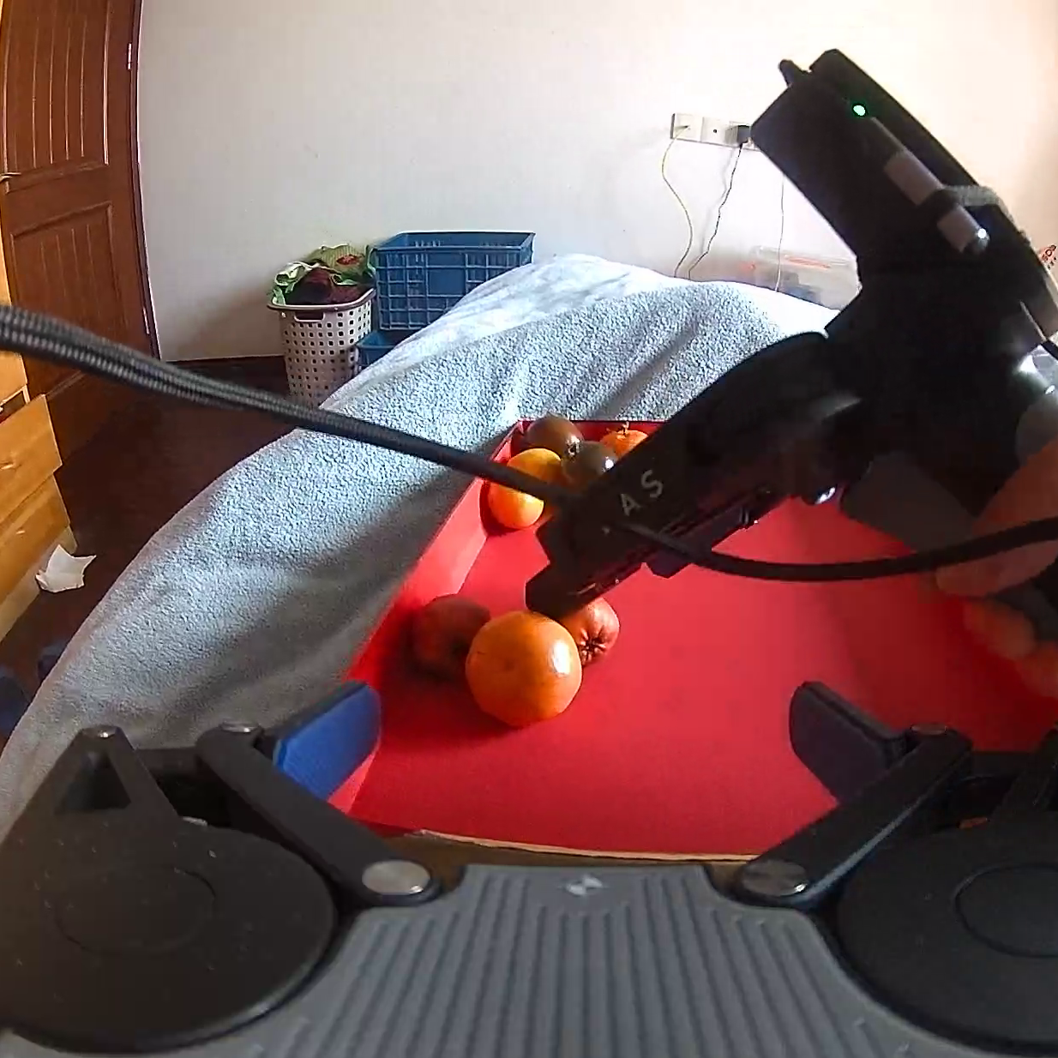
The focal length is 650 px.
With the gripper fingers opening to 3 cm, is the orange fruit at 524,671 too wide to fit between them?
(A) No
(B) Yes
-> (B) Yes
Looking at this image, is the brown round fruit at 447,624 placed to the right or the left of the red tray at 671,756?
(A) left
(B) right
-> (A) left
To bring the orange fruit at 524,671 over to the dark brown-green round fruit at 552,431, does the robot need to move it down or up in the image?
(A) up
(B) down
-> (A) up
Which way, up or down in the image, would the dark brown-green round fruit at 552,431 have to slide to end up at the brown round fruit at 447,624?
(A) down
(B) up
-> (A) down
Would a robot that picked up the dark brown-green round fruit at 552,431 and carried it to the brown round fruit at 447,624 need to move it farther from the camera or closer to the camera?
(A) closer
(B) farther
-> (A) closer
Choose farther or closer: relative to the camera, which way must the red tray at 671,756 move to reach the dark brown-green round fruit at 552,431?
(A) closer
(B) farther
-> (B) farther
